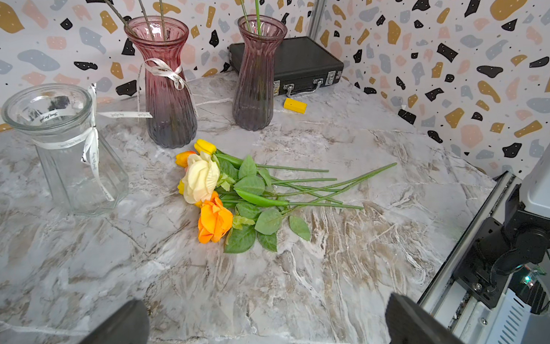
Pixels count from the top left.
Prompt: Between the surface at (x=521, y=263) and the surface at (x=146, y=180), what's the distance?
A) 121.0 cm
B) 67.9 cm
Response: B

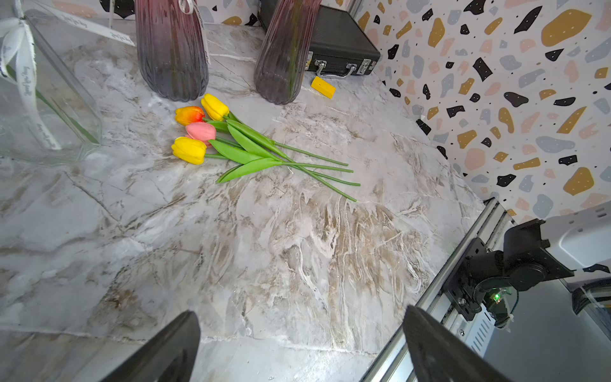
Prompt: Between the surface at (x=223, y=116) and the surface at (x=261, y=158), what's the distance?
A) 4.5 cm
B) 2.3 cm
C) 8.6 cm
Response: C

